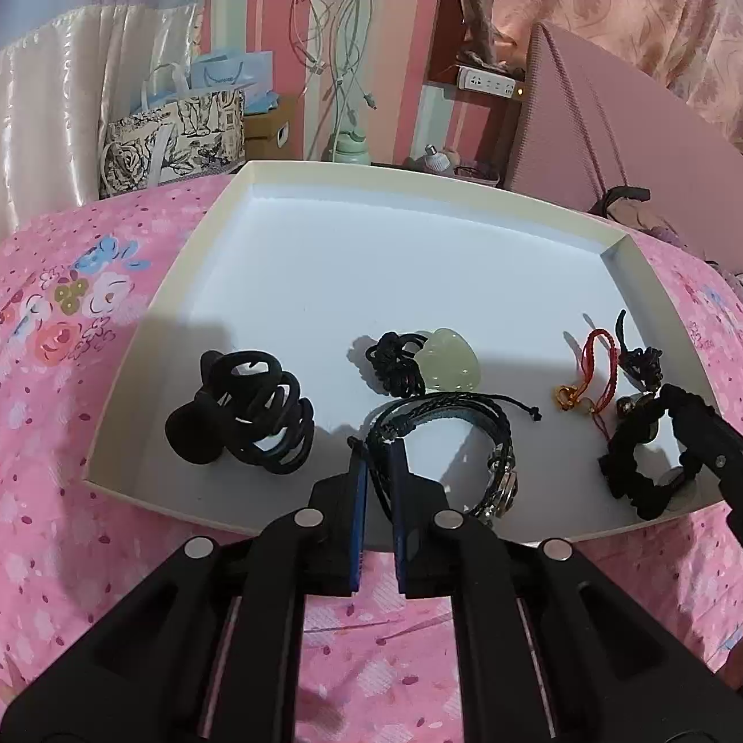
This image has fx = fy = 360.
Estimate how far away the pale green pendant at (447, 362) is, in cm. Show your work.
True size ≈ 3.0 cm
Opposite edges: (434, 332), (459, 390)
Size in pixels = √((459 − 434)² + (390 − 332)²) = 63 px
Depth = focal length × true size / size in pixels = 360 × 3.0 / 63 = 17.1 cm
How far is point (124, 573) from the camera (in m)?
0.10
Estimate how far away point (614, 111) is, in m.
0.58
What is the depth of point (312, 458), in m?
0.14
